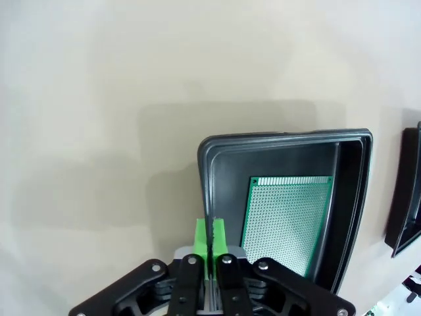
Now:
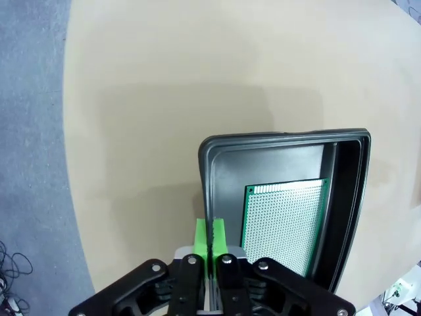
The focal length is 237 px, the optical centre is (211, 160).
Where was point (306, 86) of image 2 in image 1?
[40, 118]
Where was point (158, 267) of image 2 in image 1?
on the gripper
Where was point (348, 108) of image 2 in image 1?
[135, 132]
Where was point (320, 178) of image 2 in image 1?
moved
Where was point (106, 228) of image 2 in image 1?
out of view
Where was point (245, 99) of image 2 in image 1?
out of view
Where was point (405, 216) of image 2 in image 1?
hidden
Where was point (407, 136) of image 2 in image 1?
hidden
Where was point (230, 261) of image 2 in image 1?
on the gripper
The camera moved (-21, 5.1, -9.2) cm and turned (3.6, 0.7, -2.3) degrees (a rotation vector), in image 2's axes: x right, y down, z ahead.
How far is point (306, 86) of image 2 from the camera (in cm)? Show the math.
Match in image 1: (40, 118)
Lens distortion: too large to triangulate
Estimated depth ≈ 21.8 cm
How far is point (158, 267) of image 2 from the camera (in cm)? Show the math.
Match in image 1: it moves with the camera, so can't triangulate
Estimated depth ≈ 9.7 cm
